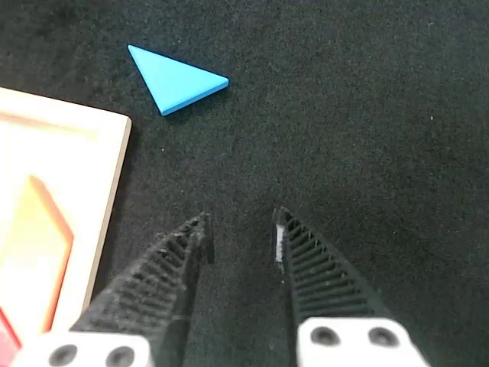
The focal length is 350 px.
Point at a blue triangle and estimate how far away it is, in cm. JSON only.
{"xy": [176, 78], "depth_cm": 15.7}
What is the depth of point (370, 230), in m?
0.166
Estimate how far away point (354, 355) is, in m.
0.074
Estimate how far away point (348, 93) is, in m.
0.173
